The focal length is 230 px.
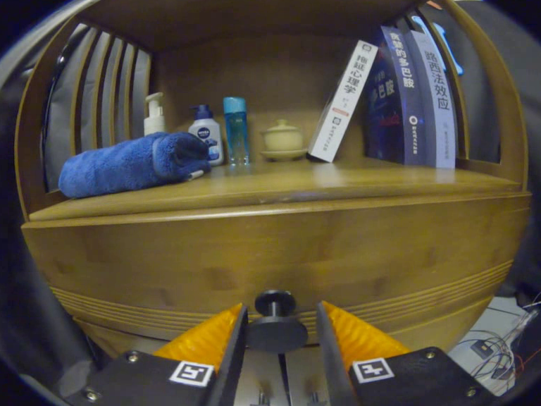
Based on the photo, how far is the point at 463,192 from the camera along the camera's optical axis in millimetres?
139

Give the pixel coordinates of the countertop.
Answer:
(279, 185)

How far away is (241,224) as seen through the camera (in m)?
0.136

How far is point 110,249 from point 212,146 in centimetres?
30.9

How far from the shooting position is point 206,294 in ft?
0.479

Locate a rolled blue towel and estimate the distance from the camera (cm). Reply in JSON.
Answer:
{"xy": [130, 164], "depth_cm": 19.3}

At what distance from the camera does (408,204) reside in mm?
134

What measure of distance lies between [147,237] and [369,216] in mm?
144

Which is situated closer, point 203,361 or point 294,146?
point 203,361

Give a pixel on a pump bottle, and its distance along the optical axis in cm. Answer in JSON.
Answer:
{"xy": [153, 114], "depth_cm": 37.2}

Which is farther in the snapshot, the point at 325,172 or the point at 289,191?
the point at 325,172

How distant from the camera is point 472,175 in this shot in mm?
185

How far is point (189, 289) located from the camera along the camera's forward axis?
145 millimetres

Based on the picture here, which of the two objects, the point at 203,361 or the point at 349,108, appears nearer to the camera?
the point at 203,361

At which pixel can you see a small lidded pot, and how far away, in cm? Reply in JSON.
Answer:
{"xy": [282, 139], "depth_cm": 36.4}

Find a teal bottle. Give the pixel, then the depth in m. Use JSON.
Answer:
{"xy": [235, 130], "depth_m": 0.387}

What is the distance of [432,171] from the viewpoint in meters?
0.203

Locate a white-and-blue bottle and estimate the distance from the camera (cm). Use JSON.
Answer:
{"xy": [205, 133], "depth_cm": 39.6}

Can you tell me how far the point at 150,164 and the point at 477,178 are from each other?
12.86 inches

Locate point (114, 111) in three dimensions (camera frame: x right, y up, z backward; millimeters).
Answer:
(-277, 191, -307)

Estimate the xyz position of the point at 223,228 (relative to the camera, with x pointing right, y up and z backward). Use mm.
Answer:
(-28, -17, -135)

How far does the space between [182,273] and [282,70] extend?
1.596ft

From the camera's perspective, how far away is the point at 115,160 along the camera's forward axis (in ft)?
0.624
